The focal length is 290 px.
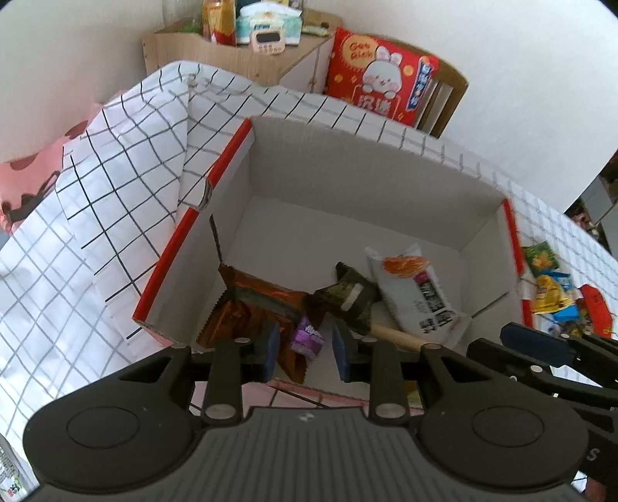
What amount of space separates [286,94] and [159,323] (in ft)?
1.450

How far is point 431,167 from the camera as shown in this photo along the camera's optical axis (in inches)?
9.83

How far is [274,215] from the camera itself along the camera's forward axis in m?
0.316

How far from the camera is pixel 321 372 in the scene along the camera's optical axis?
9.32 inches

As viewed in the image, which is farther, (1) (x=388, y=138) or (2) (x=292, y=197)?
(1) (x=388, y=138)

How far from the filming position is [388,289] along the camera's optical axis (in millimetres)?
258

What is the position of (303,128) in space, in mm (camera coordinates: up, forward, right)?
(119, 249, -3)

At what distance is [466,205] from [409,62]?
0.738m

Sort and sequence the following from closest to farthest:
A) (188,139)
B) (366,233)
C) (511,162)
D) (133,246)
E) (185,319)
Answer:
(185,319) → (133,246) → (366,233) → (188,139) → (511,162)

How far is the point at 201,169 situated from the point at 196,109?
0.127 meters

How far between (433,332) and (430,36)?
3.239ft

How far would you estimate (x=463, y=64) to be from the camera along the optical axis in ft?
2.393

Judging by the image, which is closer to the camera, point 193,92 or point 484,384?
point 484,384

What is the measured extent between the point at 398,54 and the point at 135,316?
3.165 ft

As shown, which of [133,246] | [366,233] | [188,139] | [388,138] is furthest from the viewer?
[388,138]

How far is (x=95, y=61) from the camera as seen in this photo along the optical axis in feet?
1.135

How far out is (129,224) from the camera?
11.19 inches

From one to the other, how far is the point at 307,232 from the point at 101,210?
0.253 meters

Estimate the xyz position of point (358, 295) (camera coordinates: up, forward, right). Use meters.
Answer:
(-0.031, 0.235, 0.043)

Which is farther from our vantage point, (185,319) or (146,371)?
(185,319)

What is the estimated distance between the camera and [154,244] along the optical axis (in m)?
0.274

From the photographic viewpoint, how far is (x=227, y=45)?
1.469 feet

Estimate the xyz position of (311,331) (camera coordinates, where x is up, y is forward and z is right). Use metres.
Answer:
(-0.053, 0.206, 0.004)
